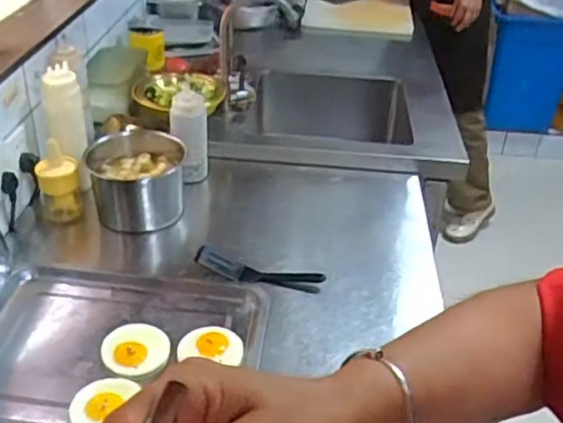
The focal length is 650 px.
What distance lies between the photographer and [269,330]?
0.883 m

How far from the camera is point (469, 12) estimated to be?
1.978m

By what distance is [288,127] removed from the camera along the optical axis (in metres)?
1.577

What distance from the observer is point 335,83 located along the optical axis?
1586mm

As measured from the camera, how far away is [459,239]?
2290 millimetres

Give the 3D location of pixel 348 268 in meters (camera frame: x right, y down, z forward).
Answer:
(0.103, 0.088, 1.015)

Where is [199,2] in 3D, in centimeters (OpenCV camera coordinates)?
(-22.5, -57.5, 177.0)

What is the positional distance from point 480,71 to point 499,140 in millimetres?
497

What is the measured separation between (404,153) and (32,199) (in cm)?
69.4

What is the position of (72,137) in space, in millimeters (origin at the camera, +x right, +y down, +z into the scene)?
(-365, -129, 1115)

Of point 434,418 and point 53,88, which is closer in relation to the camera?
point 434,418

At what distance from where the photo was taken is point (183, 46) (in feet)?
5.273

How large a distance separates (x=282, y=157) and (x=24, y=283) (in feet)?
1.817

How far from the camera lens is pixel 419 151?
4.142ft

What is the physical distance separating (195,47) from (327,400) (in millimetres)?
1434

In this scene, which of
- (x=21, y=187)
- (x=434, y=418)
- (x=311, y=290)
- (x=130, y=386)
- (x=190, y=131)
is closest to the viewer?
(x=434, y=418)

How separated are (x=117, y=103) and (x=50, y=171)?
0.294 metres

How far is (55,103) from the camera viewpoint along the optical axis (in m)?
1.067

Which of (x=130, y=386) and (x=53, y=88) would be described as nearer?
(x=130, y=386)

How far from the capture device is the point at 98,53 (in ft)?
4.450

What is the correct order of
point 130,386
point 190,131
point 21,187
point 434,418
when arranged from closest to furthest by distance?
point 434,418, point 130,386, point 21,187, point 190,131

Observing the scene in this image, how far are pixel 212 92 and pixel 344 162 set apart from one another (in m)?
0.307

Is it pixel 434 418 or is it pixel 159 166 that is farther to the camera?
pixel 159 166
